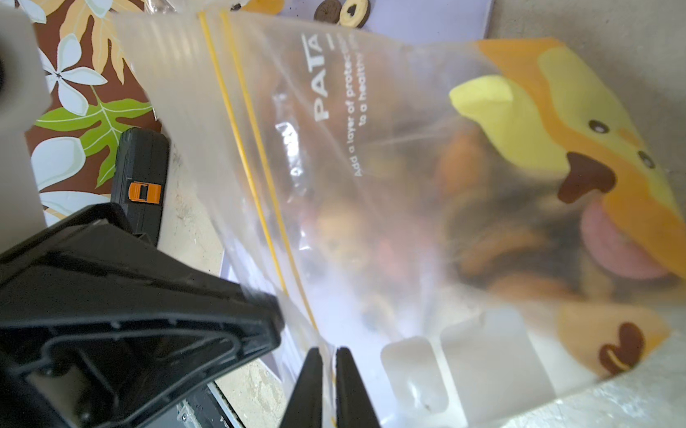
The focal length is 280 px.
If I'm looking through this camera, how far away is pixel [90, 421]?
A. 14.3 cm
B. 9.2 cm
B
Find which of pixel [547, 410] and pixel [275, 390] lies farther from the camera.
A. pixel [547, 410]
B. pixel [275, 390]
B
Distance between pixel [123, 113] and pixel [612, 84] please
A. 80.5 cm
B. 36.8 cm
C. 176.2 cm
D. 385.9 cm
A
Kindly provide the distance between pixel [58, 326] and pixel [275, 390].
A. 49.5 cm
B. 93.9 cm
C. 13.8 cm
D. 26.1 cm
D
Pixel [612, 84] is how far from the camera?
A. 151.8 cm
B. 15.0 cm
C. 32.4 cm
D. 70.1 cm
B
How far off is pixel [90, 421] from pixel [547, 410]?
A. 5.8 cm
B. 39.6 cm
C. 11.0 cm
D. 20.9 cm
D
Determine whether pixel [58, 326] is positioned at a distance of less than 3 cm from the camera.
A. No
B. Yes
A
